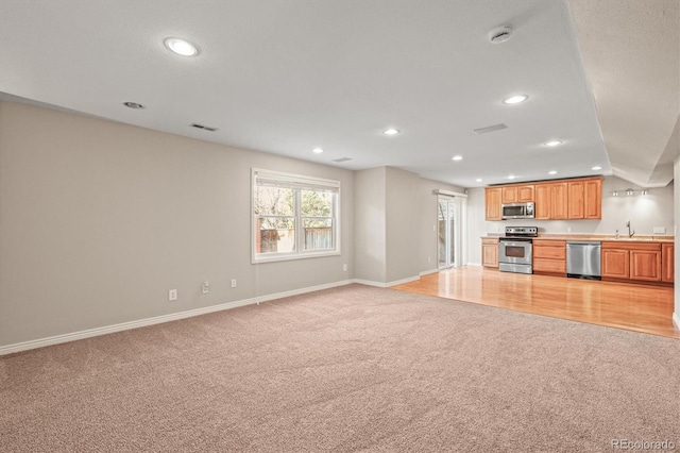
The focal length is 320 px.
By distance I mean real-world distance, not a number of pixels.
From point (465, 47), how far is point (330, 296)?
417cm

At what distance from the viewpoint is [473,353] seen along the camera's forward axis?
9.77 ft

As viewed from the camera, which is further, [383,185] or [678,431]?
[383,185]

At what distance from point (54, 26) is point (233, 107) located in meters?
1.45

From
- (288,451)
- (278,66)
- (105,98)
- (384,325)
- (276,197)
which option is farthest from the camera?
(276,197)

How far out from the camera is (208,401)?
7.20 ft

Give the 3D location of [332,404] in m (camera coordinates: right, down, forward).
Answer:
(-0.05, 1.21, 2.14)

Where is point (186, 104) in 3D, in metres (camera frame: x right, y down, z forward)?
(-1.52, -1.20, 3.11)

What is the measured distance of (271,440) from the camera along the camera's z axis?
1.79 meters

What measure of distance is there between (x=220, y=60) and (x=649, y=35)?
8.05ft

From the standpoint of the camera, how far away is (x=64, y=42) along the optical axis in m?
2.03

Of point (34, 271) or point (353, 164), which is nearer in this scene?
point (34, 271)

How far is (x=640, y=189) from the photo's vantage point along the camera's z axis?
272 inches

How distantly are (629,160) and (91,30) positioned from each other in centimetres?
638

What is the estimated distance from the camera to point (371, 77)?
2500 mm

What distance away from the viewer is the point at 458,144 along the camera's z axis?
4.51 metres

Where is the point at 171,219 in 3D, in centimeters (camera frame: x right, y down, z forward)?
(-218, -9, 409)

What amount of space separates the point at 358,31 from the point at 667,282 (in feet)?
25.7

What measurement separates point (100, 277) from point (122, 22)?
2.81m

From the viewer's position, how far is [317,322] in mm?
3918

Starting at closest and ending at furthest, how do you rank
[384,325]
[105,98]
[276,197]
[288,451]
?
[288,451] → [105,98] → [384,325] → [276,197]

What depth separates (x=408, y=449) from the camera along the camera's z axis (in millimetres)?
1710
